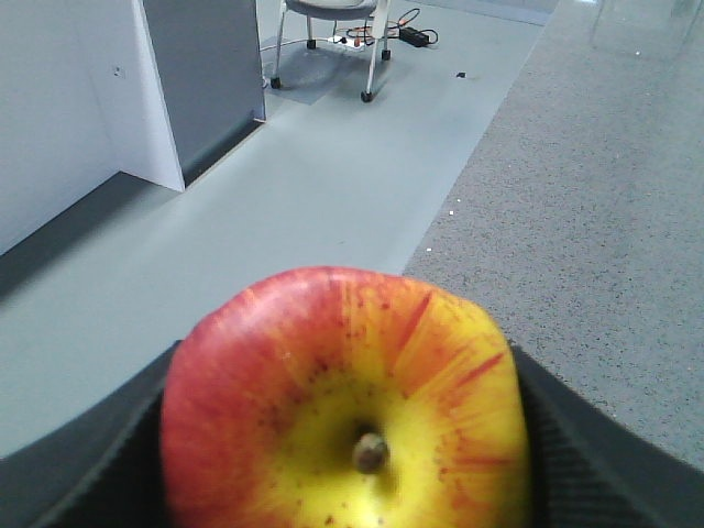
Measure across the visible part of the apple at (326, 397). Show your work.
Physical size ≈ 5.9 cm
Opposite edges: (164, 397), (519, 397)
Size in the image = 519 - 164 = 355 px
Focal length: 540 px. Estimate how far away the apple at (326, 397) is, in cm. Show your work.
Depth = focal length * physical size / size in the image = 540 * 5.9 / 355 = 9.0 cm
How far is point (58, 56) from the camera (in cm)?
182.2
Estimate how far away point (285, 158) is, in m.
2.333
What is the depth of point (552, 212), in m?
0.771
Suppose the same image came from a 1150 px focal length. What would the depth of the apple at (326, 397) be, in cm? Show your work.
Depth = focal length * physical size / size in the image = 1150 * 5.9 / 355 = 19.1 cm
